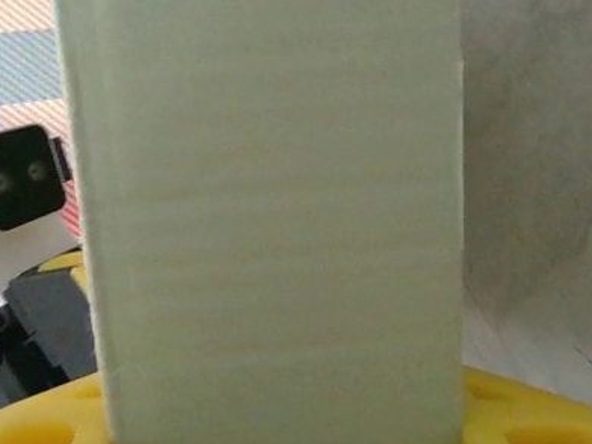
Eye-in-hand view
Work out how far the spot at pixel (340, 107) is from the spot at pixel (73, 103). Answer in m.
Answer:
0.027 meters
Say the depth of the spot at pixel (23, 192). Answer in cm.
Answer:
25.6 centimeters
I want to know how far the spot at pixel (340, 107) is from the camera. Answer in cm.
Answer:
6.1 centimeters
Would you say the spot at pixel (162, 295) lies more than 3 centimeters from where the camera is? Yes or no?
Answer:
Yes
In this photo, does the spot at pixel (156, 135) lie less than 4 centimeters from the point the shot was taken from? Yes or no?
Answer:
No
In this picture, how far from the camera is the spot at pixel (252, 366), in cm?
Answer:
6.7 centimeters
